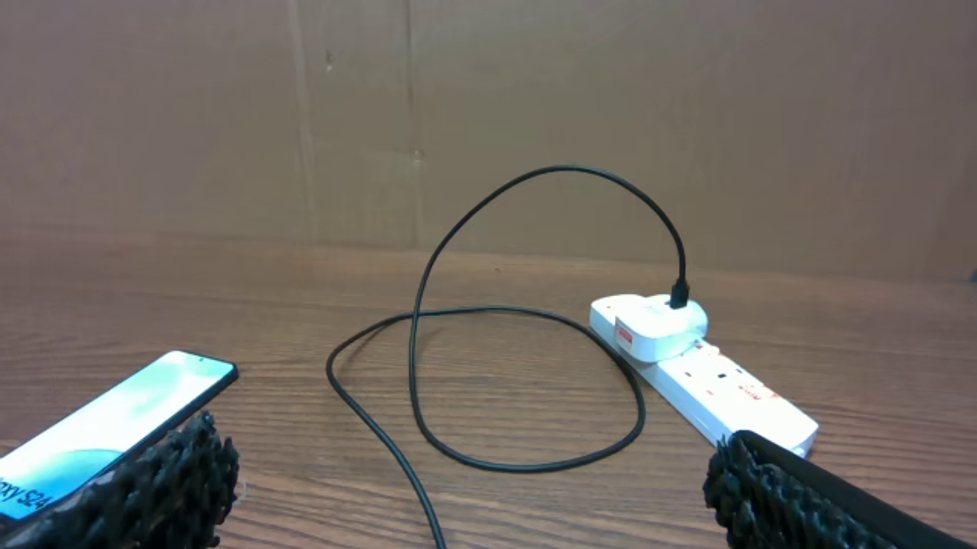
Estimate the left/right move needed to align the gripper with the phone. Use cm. 25.9 cm to the left or so.
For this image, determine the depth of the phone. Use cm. 34.5 cm, roughly.
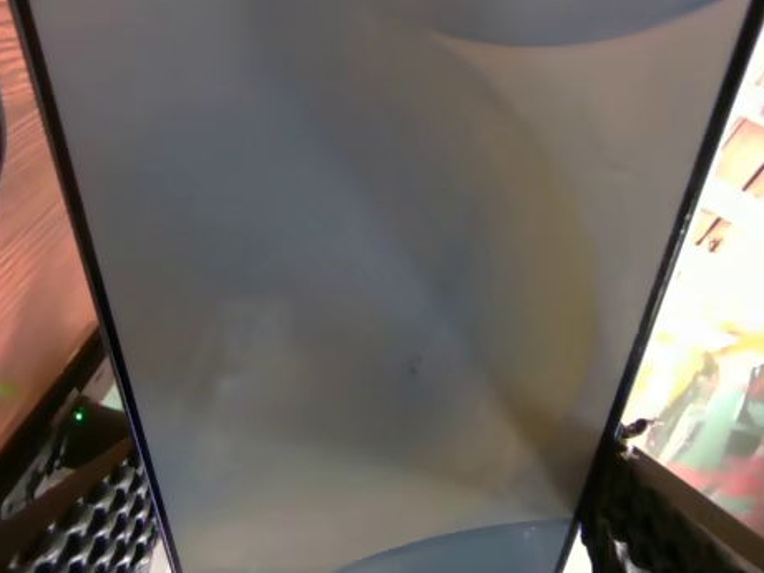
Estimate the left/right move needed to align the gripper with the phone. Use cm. 0.5 cm to the right or so.
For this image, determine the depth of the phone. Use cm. 6.5 cm, roughly.
